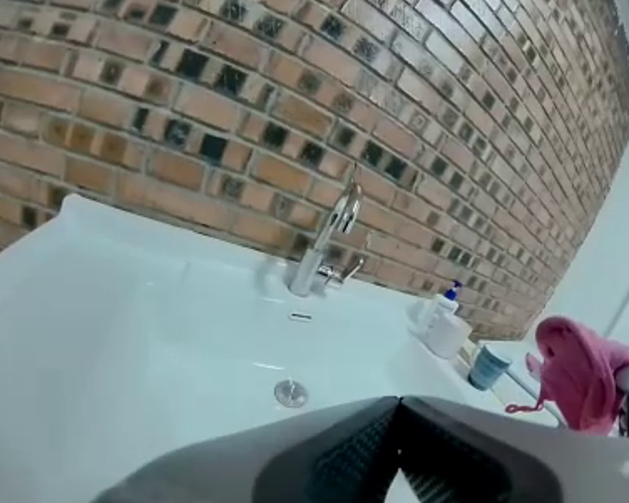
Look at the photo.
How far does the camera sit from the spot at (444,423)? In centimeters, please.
6
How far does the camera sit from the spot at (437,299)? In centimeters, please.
61
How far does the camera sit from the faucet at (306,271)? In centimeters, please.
53
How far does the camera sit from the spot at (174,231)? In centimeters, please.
51
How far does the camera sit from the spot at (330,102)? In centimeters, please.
47
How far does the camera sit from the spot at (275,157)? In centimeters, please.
50
